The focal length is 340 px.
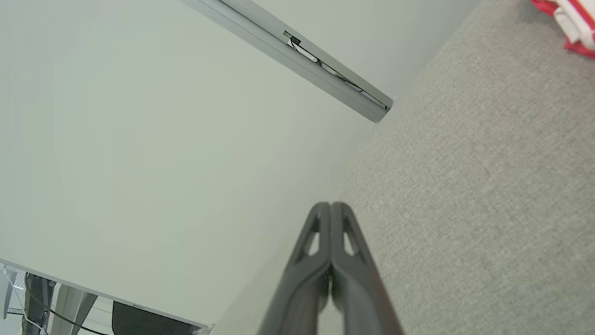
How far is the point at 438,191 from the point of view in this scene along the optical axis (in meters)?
0.234

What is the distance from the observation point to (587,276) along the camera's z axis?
12.4 centimetres

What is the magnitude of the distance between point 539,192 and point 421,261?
0.279 feet

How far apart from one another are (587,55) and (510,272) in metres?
0.131

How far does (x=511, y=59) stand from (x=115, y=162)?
861mm

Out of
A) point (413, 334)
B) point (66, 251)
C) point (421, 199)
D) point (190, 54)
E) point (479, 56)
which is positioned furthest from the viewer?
point (66, 251)

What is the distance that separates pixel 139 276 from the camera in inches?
43.26

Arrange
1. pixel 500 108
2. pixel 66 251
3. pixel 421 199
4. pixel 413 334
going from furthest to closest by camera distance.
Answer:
pixel 66 251 → pixel 421 199 → pixel 500 108 → pixel 413 334

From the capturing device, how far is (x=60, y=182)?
903 millimetres

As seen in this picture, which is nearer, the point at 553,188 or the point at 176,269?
the point at 553,188

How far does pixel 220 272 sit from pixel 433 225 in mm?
951

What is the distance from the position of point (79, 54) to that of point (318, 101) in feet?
1.571

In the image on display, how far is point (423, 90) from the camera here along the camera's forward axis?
0.353m

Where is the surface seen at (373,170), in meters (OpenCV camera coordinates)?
(0.081, 0.003, 0.353)

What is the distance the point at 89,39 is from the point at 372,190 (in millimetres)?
654

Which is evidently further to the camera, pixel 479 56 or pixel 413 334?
pixel 479 56

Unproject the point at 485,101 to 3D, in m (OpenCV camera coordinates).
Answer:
(0.140, -0.050, 0.237)

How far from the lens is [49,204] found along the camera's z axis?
0.948 meters

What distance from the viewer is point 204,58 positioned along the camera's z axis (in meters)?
0.690

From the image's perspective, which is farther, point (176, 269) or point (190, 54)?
point (176, 269)

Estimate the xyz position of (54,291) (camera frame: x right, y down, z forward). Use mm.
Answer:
(-810, 415, 1146)

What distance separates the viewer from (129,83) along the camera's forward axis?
0.734 metres

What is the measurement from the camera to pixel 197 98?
739 mm
